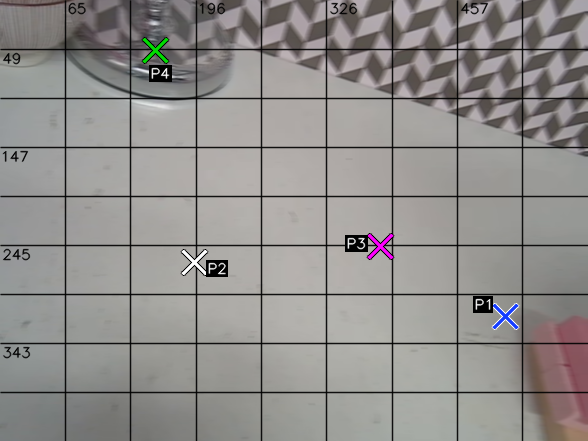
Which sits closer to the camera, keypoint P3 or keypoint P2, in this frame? keypoint P2
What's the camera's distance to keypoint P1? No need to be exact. 32 centimetres
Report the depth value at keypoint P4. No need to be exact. 34 centimetres
